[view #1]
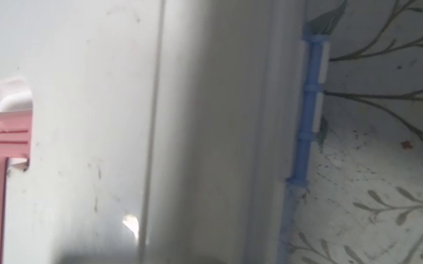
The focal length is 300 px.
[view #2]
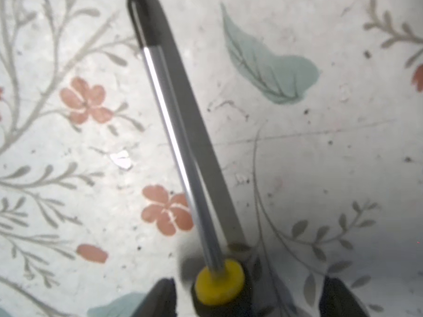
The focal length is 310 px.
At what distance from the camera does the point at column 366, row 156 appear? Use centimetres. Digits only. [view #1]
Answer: 16.9
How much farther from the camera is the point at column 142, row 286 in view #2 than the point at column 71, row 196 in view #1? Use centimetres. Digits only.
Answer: 3.2
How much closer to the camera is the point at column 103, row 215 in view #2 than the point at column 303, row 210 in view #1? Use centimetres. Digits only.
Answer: 8.2
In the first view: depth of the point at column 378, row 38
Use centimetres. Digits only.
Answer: 16.6
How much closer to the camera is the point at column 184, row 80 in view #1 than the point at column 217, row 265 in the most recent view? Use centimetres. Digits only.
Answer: 2.6
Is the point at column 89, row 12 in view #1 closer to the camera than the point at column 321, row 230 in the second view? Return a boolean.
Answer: true
